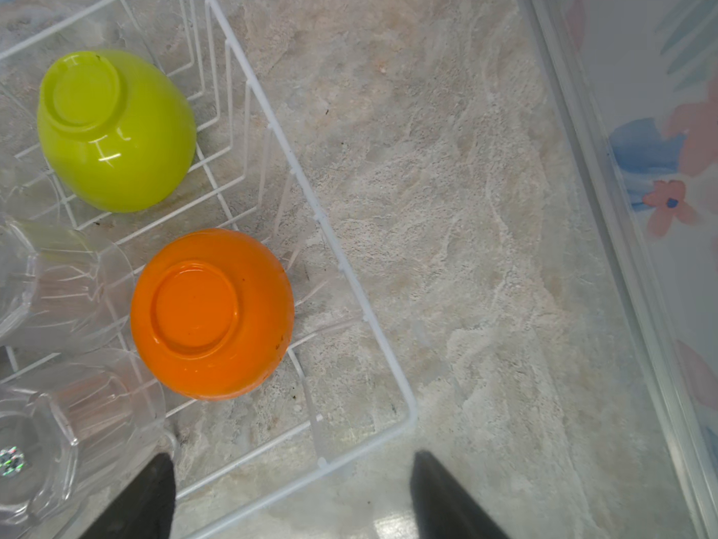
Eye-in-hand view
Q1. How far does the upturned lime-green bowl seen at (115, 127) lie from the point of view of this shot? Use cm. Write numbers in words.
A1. Twenty centimetres

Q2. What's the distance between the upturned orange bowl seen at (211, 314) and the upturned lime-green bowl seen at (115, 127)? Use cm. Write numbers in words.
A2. Thirteen centimetres

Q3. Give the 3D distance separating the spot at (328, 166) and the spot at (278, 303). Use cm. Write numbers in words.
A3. Thirteen centimetres

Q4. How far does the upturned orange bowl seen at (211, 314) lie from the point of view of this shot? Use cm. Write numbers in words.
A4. Nineteen centimetres

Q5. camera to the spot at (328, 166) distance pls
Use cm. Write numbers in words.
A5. Twenty-nine centimetres

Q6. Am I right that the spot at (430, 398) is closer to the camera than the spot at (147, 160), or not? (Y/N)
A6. N

